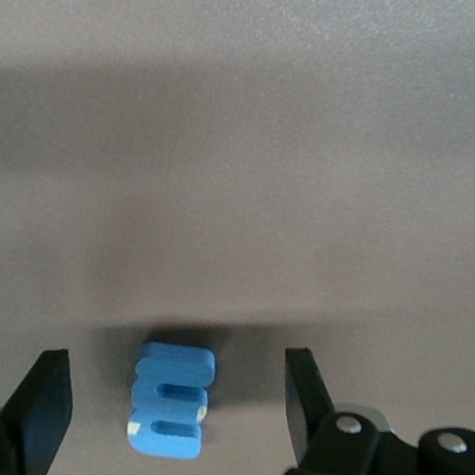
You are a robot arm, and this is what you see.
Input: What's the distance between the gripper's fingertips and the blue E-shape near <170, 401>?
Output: 0.010 metres
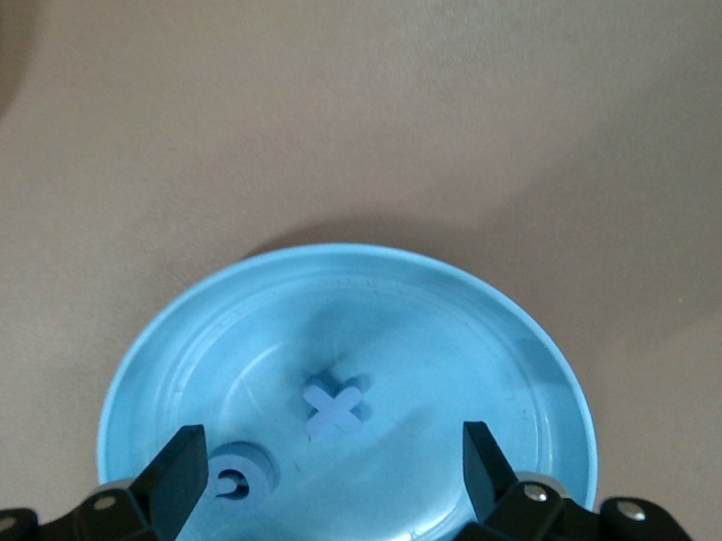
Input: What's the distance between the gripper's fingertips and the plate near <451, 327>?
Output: 0.060 metres
